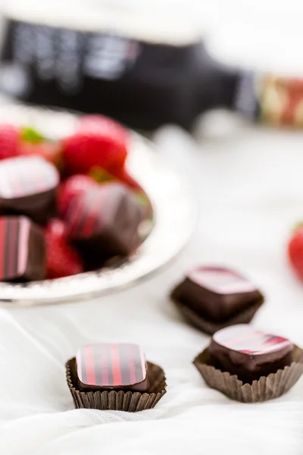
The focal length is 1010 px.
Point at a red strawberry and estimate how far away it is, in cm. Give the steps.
Location: (95, 146)
Edge pixels: (64, 158), (127, 134)
Apparent span = √((127 - 64)² + (158 - 134)²) = 67 px
Real span ≈ 3.2 cm
Distance from the camera = focal length × real span / apparent span = 1010 × 3.2 / 67 = 48.2 cm
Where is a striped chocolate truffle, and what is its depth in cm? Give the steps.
Location: (217, 293)
Edge pixels: (174, 289), (263, 298)
Apparent span = √((263 - 174)² + (298 - 289)²) = 89 px
Real span ≈ 3.6 cm
Distance from the camera = focal length × real span / apparent span = 1010 × 3.6 / 89 = 40.9 cm
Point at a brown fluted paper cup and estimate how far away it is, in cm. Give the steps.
Location: (118, 396)
Edge pixels: (70, 392), (165, 392)
Apparent span = 165 - 70 = 95 px
Real span ≈ 3.3 cm
Distance from the camera = focal length × real span / apparent span = 1010 × 3.3 / 95 = 35.1 cm
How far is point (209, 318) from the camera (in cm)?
41.1
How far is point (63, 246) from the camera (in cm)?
41.5
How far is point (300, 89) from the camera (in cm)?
61.9
